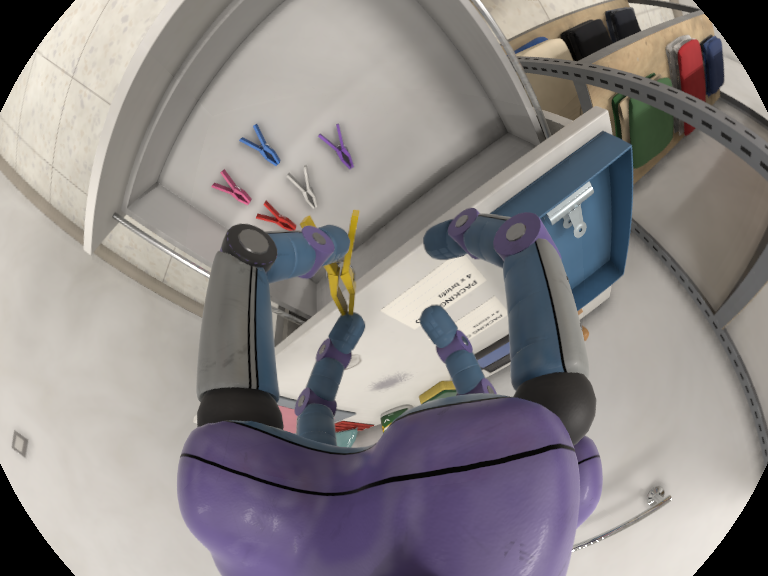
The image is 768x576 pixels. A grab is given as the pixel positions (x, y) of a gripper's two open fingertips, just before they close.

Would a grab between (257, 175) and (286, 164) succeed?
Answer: No

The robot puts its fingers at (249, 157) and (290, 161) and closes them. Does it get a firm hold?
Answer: Yes

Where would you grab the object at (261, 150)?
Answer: [[254, 156], [273, 137]]

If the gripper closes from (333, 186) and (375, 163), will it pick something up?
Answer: No

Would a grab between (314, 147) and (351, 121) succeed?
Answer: Yes

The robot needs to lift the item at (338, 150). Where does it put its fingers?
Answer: [[327, 154], [352, 141]]

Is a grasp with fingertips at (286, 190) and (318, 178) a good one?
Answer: Yes

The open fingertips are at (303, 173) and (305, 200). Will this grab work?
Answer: No

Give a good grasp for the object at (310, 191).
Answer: [[290, 190], [318, 183]]

